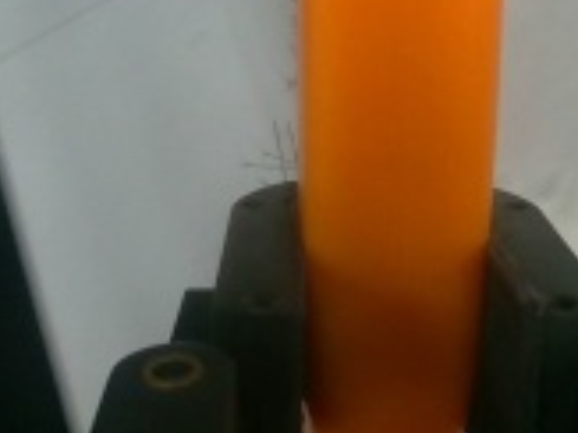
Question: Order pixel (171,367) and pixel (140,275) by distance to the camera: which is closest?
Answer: Pixel (171,367).

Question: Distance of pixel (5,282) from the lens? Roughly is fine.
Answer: 11 in.

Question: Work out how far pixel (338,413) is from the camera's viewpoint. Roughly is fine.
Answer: 4 in.

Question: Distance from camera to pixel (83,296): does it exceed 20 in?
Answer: No.

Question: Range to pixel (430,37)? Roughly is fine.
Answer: 3 in.

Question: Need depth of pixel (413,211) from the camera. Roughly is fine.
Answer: 3 in.

